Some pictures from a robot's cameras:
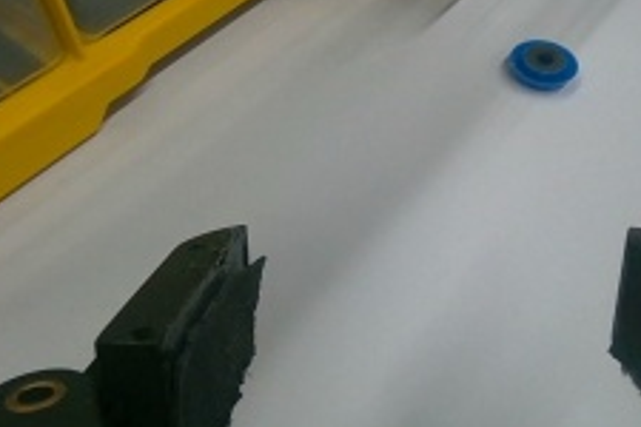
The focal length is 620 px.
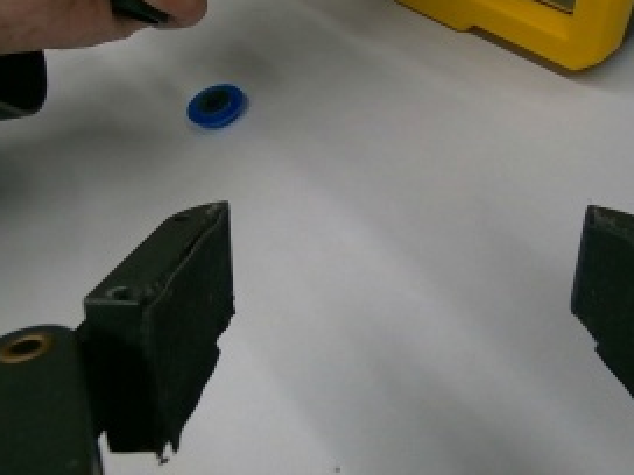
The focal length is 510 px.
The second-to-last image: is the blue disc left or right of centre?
right
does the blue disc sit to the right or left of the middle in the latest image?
left
